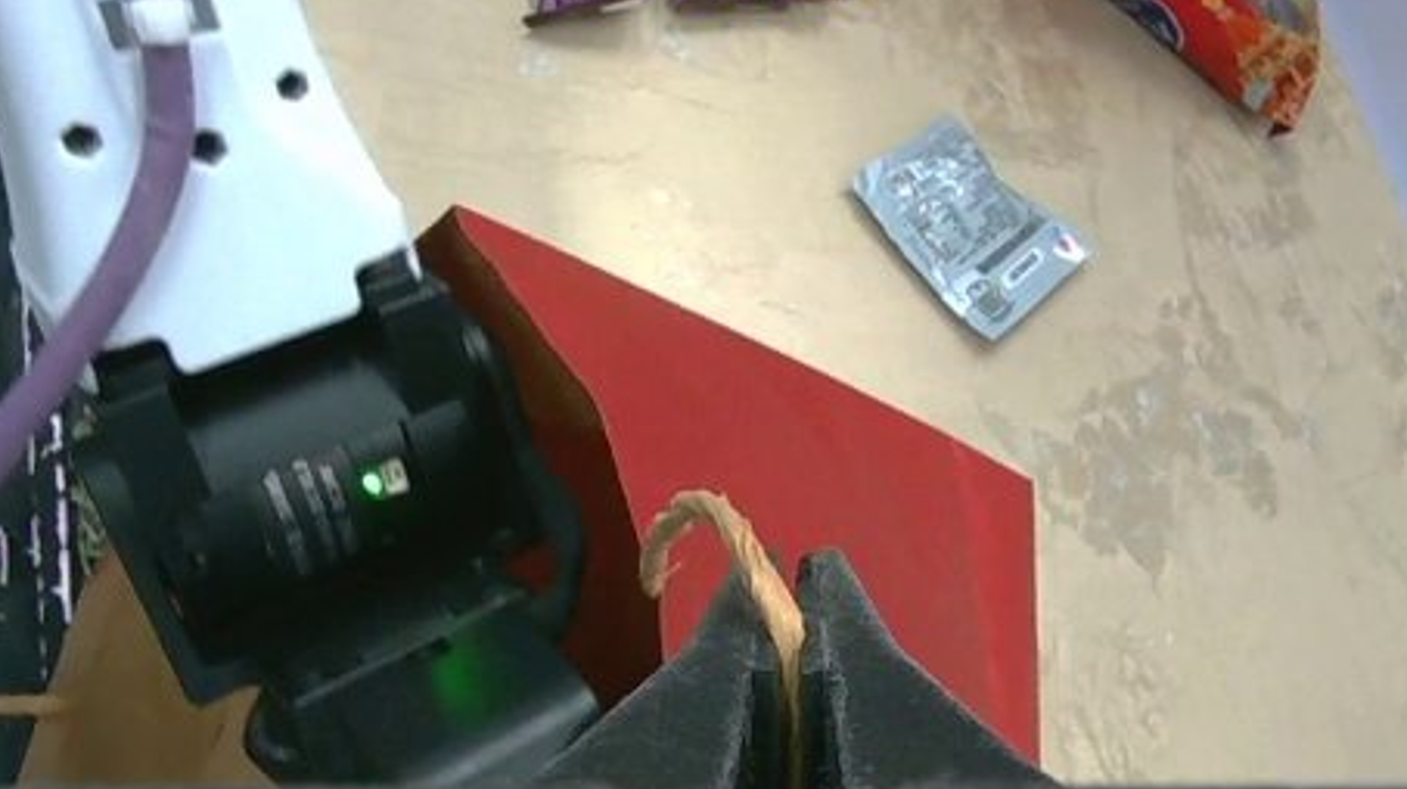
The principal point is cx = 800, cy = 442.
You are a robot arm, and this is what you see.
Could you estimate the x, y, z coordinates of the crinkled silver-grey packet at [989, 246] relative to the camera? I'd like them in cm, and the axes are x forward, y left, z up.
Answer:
(61.2, -9.5, 9.8)
